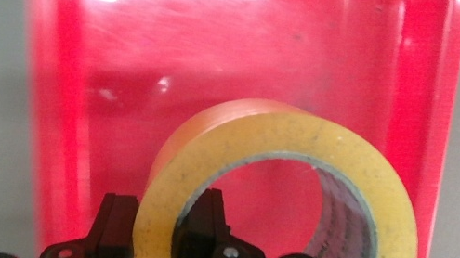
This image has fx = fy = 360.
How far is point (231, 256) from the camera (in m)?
0.099
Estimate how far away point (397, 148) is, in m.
0.257
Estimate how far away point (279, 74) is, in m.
0.250
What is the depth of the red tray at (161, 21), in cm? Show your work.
Physical size ~ 27.0 cm
Edges: (31, 62), (448, 131)
Size in the image = sqrt((448 - 31)**2 + (131 - 62)**2) = 423 px
Distance from the camera = focal length * physical size / size in the image = 360 * 27.0 / 423 = 23.0 cm
